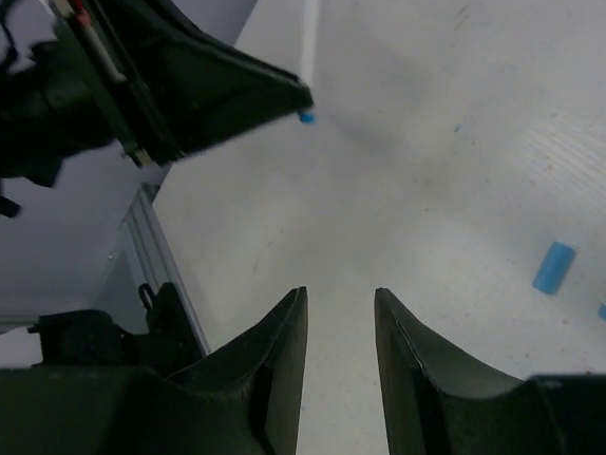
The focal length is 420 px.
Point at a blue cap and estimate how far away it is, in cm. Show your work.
Position in the image: (554, 266)
Edge pixels: (542, 292), (565, 245)
Span in pixels = √((565 - 542)² + (292 - 245)²) = 52 px
True span ≈ 3.0 cm
Depth = focal length × true span / span in pixels = 420 × 3.0 / 52 = 24.2 cm
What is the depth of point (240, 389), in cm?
6.3
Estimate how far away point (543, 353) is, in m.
0.244
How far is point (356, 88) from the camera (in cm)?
38.2
